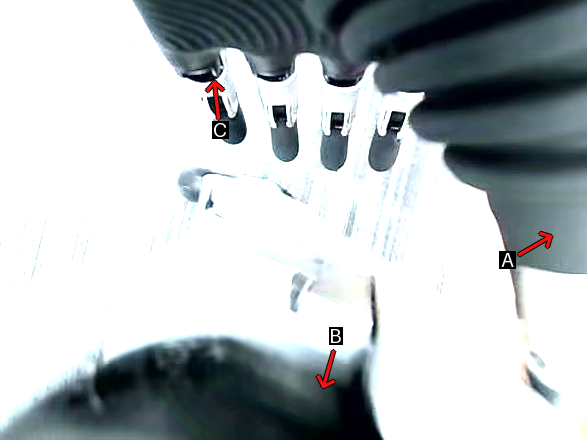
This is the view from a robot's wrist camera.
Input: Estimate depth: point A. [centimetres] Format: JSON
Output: {"result_cm": 5.4}
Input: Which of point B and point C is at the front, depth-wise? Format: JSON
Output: {"result": "point B"}
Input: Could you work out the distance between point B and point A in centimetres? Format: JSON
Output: {"result_cm": 7.2}
